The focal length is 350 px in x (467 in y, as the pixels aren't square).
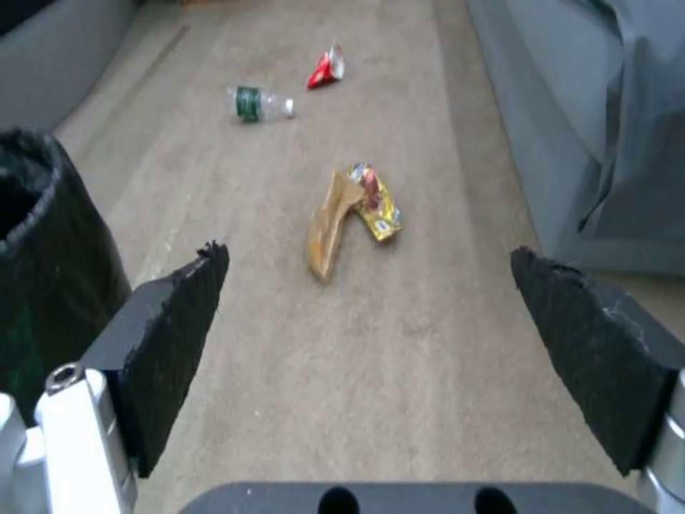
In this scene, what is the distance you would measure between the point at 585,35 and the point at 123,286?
2.175ft

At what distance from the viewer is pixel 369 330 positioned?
0.551 metres

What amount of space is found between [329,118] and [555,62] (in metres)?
0.529

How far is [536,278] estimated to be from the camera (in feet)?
0.359

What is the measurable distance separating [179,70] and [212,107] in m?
0.271

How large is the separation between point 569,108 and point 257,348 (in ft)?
1.760

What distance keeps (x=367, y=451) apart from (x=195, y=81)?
1.012 meters

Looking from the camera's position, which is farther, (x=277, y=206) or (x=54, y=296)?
(x=277, y=206)

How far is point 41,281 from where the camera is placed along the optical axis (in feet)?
1.086

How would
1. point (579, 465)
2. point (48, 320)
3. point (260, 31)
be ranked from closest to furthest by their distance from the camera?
point (48, 320) < point (579, 465) < point (260, 31)

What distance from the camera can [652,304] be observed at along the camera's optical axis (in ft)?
1.725

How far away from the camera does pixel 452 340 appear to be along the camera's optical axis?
531 mm

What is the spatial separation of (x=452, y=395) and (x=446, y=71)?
2.554ft

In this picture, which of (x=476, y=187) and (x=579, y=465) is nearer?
(x=579, y=465)

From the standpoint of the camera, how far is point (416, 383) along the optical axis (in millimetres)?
499

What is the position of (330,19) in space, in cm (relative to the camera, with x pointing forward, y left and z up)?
(129.5, 4.8, 67.0)

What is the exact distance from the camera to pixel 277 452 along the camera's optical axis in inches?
18.10

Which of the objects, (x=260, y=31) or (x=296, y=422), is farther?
(x=260, y=31)

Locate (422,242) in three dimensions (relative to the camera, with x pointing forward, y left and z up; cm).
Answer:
(64.7, -14.7, 2.2)

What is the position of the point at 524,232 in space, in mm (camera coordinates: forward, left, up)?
(641, -336, 36)

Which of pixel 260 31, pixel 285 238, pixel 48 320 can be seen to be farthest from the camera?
pixel 260 31

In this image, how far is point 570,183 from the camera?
502mm

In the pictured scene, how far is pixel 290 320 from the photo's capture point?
57.3cm
